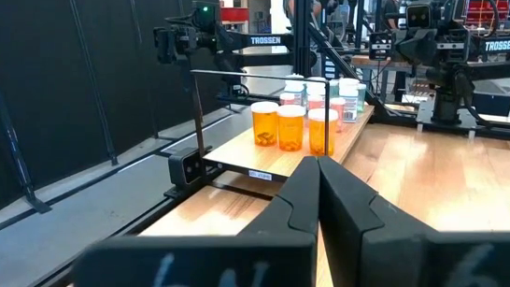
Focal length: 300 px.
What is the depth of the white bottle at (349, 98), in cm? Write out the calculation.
True size ≈ 7.2 cm
Edges: (349, 86), (349, 121)
Size in pixels = 121 - 86 = 35 px
Distance = focal length × true size / size in pixels = 300 × 7.2 / 35 = 61.7 cm
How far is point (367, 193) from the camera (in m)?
0.075
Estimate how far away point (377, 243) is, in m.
0.056
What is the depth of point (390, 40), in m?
0.633
